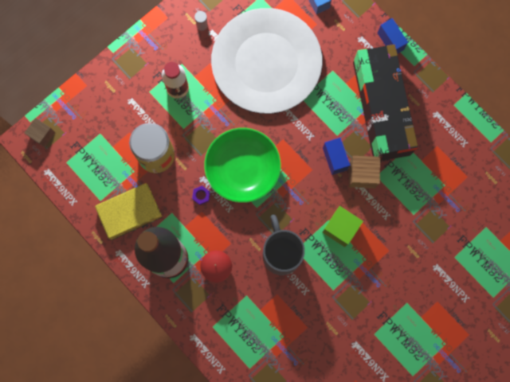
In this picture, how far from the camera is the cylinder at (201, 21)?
Relative to the camera, the cylinder at (201, 21) sits at a depth of 146 centimetres.
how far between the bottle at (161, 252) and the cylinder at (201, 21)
Straight-line distance, the bottle at (161, 252) to the cylinder at (201, 21): 52 centimetres.
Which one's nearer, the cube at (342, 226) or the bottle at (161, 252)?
Of the cube at (342, 226) and the bottle at (161, 252), the lower depth value goes to the bottle.
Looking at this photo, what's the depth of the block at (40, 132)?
The block at (40, 132) has a depth from the camera of 142 centimetres.
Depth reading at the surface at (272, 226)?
The estimated depth of the surface at (272, 226) from the camera is 140 centimetres.
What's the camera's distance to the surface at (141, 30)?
From the viewpoint of this photo, the surface at (141, 30) is 150 centimetres away.
